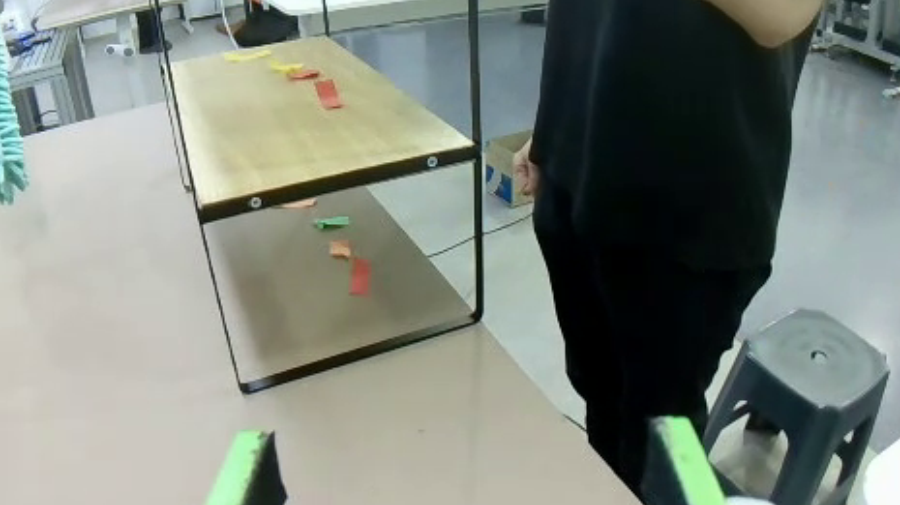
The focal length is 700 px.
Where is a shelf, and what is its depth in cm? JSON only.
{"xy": [331, 146], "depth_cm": 52.0}
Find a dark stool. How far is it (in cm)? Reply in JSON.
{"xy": [804, 376], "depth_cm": 106.1}
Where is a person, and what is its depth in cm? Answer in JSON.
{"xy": [697, 39], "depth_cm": 53.3}
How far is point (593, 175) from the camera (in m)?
0.653
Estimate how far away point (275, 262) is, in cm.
68.4
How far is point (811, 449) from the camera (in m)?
1.020
